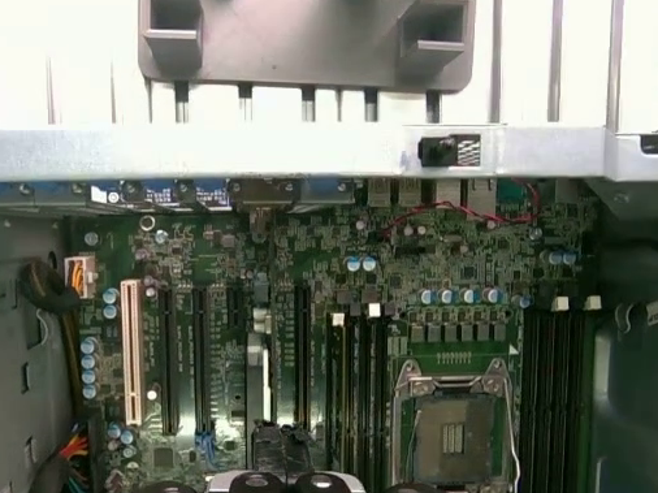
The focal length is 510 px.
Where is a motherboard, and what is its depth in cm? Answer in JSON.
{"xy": [350, 314], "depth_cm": 29.6}
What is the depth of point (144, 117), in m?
0.32
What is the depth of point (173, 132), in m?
0.15
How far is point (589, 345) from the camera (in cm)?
32.1
